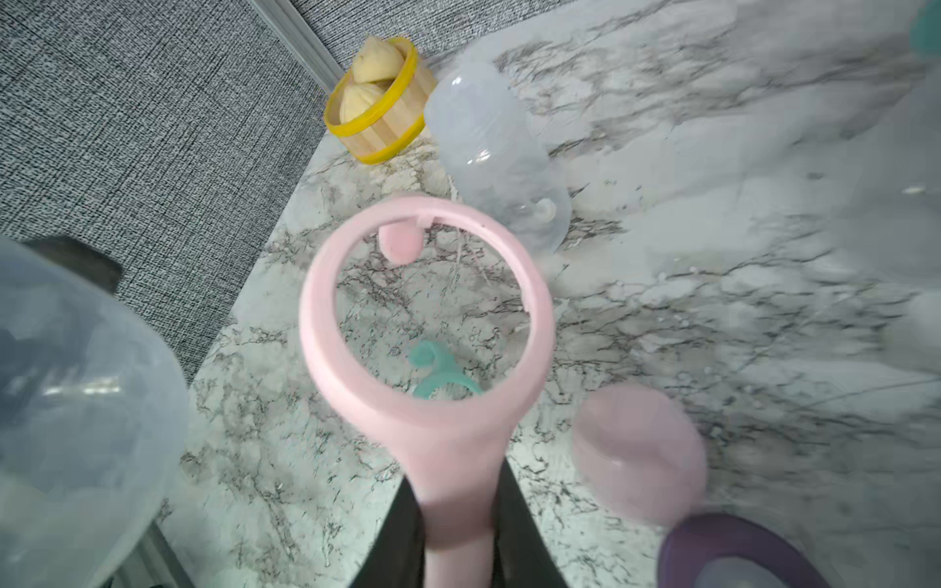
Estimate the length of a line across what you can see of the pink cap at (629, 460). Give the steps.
Actual span ≈ 6.0 cm
Edges: (588, 486), (692, 422)
Span in pixels = √((692 − 588)² + (486 − 422)²) = 122 px
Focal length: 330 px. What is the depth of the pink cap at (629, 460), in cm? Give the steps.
Distance from the camera = focal length × actual span ÷ span in pixels = 330 × 6.0 ÷ 122 = 16.2 cm
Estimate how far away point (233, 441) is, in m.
0.386
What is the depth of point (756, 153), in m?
0.234
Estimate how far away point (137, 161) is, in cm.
47.8
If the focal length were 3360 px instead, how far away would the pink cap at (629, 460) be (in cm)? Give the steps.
Distance from the camera = focal length × actual span ÷ span in pixels = 3360 × 6.0 ÷ 122 = 165.2 cm
